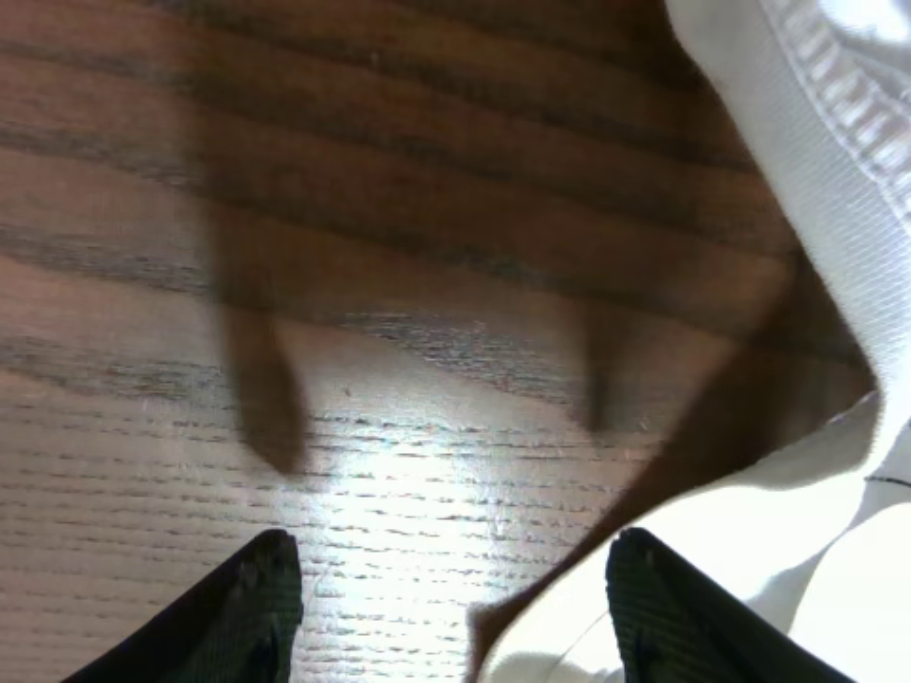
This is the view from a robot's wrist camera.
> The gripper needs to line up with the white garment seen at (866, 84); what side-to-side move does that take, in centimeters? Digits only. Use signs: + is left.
-5.7
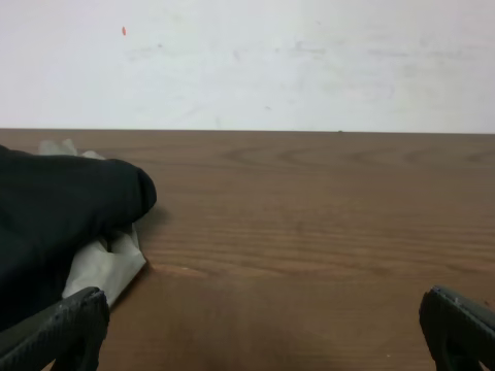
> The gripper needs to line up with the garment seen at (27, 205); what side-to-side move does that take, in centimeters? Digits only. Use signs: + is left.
17.9
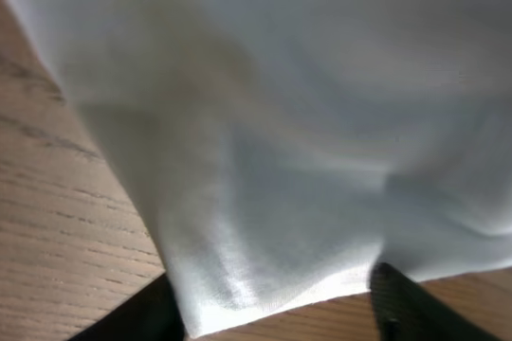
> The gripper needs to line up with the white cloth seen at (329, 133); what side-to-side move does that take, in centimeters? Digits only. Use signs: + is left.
-1.4
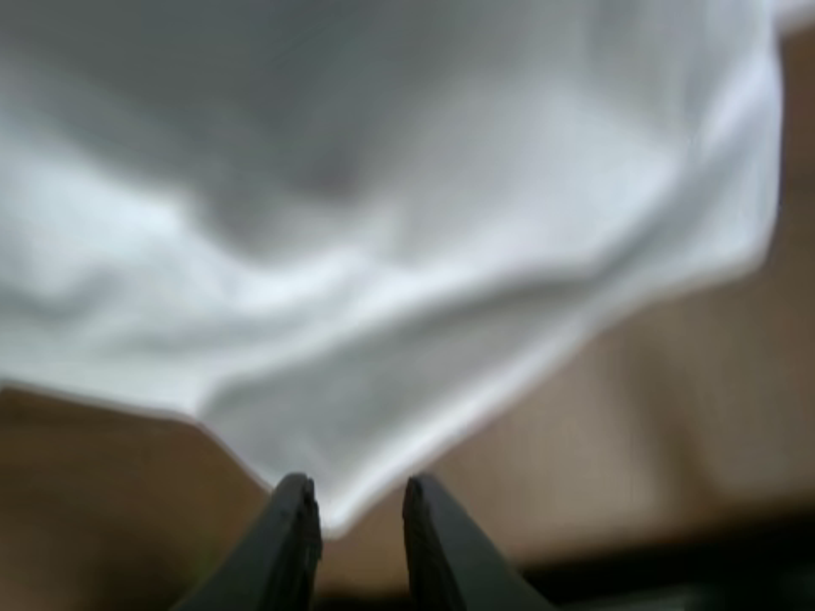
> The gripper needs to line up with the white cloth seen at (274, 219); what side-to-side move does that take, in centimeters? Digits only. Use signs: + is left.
2.1
